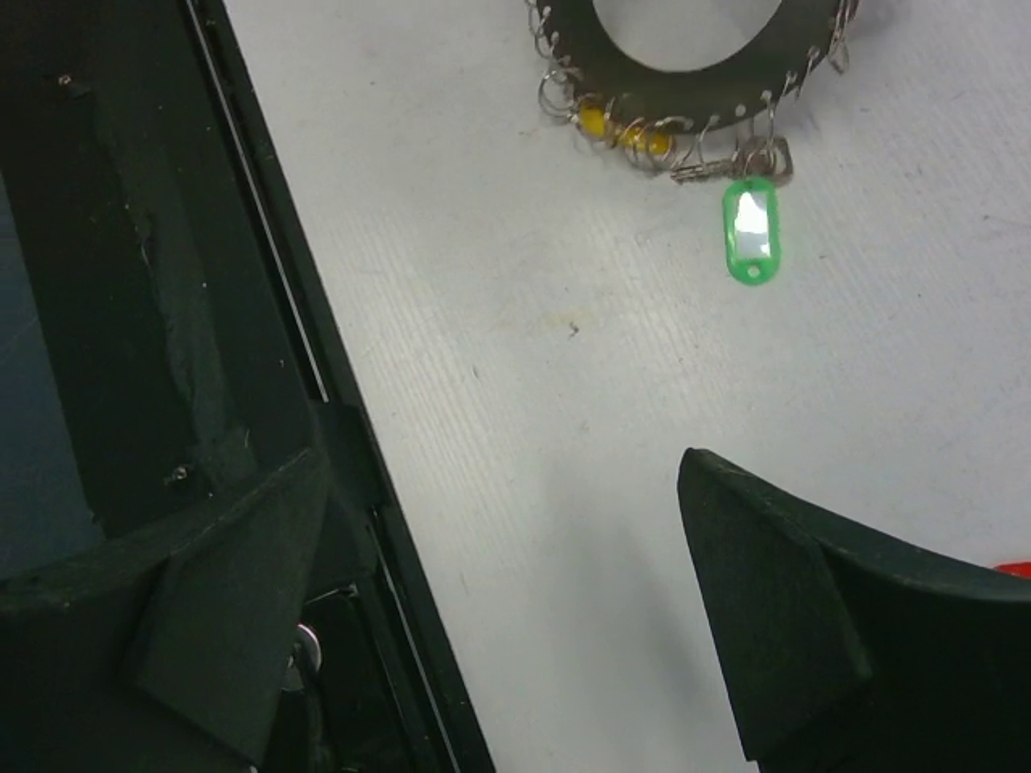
Measured along its longest side, the green-tagged key located at x=749, y=213 is about 2in.
The yellow-tagged key located at x=635, y=137 sits 12in from the camera.
The real width of the green-tagged key located at x=749, y=213 is roughly 1in.
